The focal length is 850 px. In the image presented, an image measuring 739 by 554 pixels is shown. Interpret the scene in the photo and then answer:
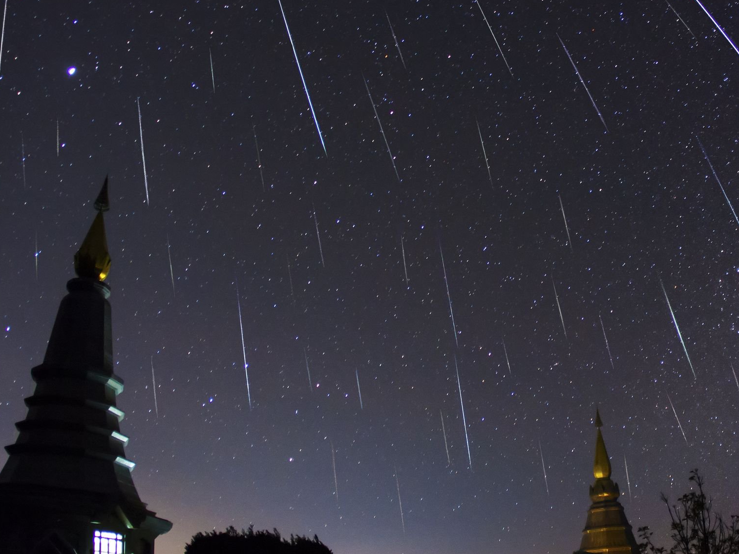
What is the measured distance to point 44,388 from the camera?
56229 millimetres

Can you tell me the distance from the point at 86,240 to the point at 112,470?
18.1 metres

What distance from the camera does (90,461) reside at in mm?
52764

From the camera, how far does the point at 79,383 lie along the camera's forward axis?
56.6 metres

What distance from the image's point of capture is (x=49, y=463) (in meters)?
51.6

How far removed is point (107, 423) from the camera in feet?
185

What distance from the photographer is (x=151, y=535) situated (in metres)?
55.3

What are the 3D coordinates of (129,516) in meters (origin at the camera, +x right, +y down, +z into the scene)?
(-14.15, 14.23, 52.37)

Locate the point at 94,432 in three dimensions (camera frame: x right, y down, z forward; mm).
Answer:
(-16862, 9604, 54480)

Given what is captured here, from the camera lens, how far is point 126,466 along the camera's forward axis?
56500mm

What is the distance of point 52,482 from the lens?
50.6m

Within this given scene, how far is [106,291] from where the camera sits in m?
62.7

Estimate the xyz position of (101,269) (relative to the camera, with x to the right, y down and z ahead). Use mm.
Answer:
(-19090, -537, 63179)
